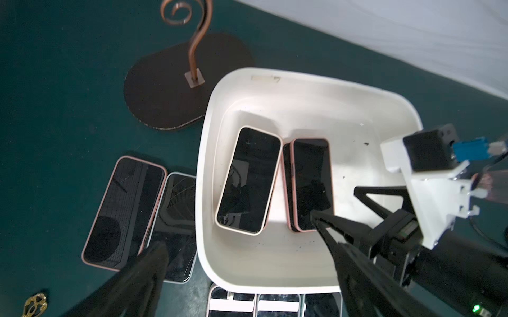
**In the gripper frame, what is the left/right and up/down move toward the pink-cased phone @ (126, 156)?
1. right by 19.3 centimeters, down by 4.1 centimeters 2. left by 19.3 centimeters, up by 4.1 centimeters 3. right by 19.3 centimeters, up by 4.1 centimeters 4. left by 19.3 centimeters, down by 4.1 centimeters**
4

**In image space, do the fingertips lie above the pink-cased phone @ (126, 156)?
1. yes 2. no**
2

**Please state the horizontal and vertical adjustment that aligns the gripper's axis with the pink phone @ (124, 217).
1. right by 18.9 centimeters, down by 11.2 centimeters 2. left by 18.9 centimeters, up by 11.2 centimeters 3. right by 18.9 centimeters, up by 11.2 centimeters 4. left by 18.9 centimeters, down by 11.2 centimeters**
4

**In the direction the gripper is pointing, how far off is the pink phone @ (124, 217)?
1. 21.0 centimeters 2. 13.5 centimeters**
2

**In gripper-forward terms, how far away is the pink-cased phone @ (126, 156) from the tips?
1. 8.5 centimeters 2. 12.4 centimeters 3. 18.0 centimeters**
3

